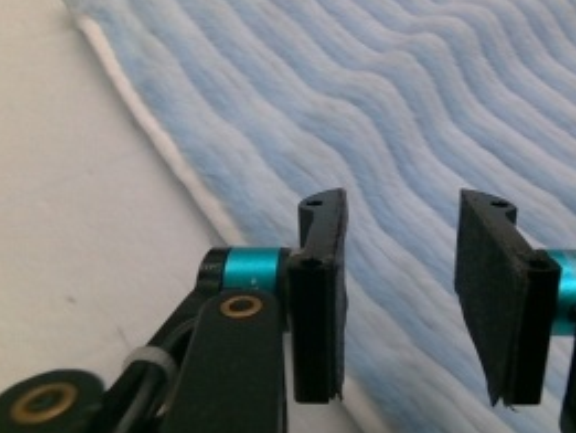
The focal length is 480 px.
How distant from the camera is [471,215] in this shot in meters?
0.093

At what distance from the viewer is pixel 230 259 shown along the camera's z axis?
0.084 metres

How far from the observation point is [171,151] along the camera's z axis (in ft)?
0.550

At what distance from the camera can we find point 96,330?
13.1 cm

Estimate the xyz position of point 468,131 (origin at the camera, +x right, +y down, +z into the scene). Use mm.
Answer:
(71, -33, 180)

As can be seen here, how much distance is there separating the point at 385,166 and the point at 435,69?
0.217 ft

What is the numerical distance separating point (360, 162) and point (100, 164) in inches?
3.37

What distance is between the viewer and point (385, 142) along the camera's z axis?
17.4cm

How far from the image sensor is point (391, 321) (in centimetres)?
13.3

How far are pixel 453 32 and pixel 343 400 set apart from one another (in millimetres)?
181

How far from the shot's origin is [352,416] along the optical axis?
11.8 centimetres

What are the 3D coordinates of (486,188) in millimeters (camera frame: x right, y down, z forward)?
(70, -10, 162)

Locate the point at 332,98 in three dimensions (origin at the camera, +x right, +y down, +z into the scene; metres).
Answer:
(0.018, -0.047, 0.188)

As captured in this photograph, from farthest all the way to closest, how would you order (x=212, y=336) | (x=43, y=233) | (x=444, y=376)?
(x=43, y=233)
(x=444, y=376)
(x=212, y=336)

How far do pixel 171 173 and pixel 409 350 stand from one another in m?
0.093

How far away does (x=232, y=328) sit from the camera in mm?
67

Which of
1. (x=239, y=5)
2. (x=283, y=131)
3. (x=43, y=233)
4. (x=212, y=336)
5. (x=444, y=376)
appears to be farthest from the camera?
(x=239, y=5)

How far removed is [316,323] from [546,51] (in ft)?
0.690

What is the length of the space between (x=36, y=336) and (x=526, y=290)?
117 millimetres

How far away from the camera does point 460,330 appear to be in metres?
0.132

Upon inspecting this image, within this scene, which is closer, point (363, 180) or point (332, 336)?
point (332, 336)

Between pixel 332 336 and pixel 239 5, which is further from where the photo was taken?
pixel 239 5

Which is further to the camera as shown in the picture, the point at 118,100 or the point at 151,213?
the point at 118,100
